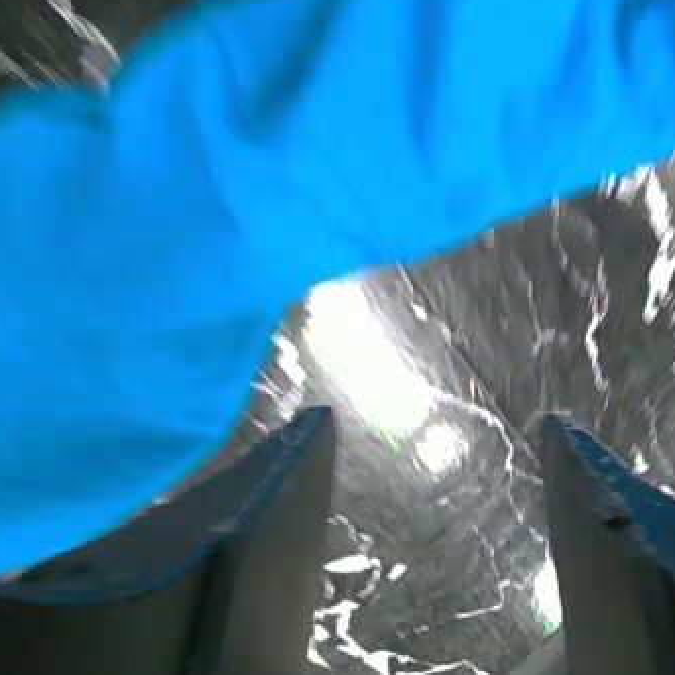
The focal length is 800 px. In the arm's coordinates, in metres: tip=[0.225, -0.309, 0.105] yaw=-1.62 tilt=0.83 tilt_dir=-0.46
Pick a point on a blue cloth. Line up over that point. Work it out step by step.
Blue cloth: at (456, 86)
Where the gripper would land: (314, 364)
Offset right in the picture ≈ 0.032 m
Offset up in the picture ≈ 0.079 m
Picture right, in the arm's axes = (cos(yaw), sin(yaw)) = (cos(-1.62), sin(-1.62)) = (-0.049, -0.999)
Picture up, in the arm's axes = (-sin(yaw), cos(yaw)) = (0.999, -0.049)
Move = offset right · picture right + offset up · picture up = 0.032 · (-0.049, -0.999) + 0.079 · (0.999, -0.049) = (0.077, -0.036) m
New position = tip + move = (0.225, -0.309) + (0.077, -0.036) = (0.302, -0.345) m
Length of the move = √(0.077² + (-0.036)²) = 0.085 m
Lined up before moving (within 0.02 m)? 0.085 ≥ 0.02, so no
